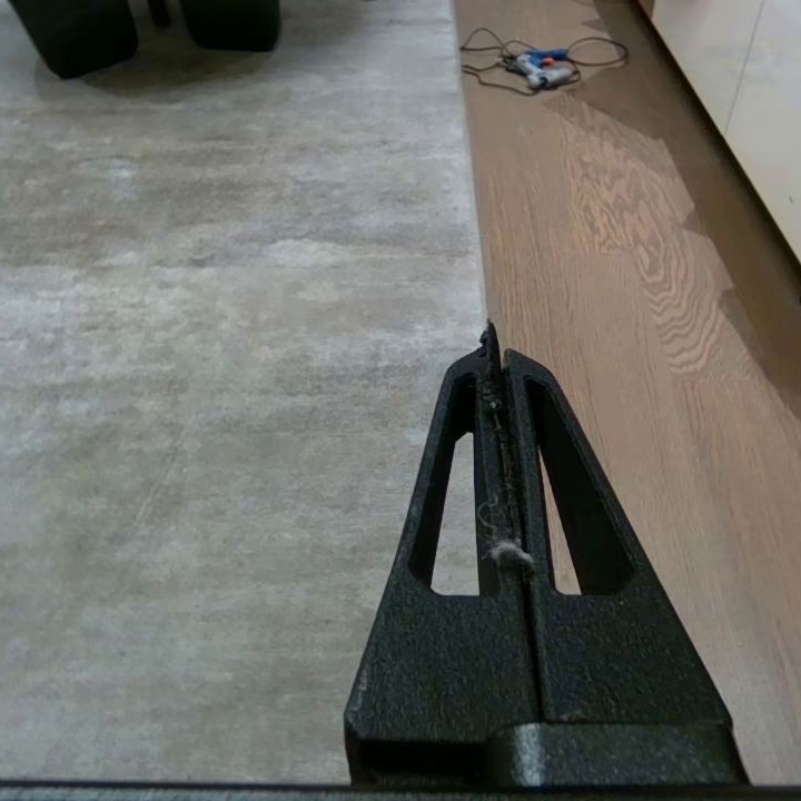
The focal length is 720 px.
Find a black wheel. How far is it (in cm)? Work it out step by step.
Pixel: (76, 46)
Edges: (31, 39), (137, 39)
Apparent size = 137 - 31 = 106 px
Actual size ≈ 23.5 cm
Distance from the camera = focal length * actual size / apparent size = 720 * 23.5 / 106 = 159.6 cm
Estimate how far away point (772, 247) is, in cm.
126.2
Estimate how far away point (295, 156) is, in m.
1.467
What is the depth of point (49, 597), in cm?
82.7
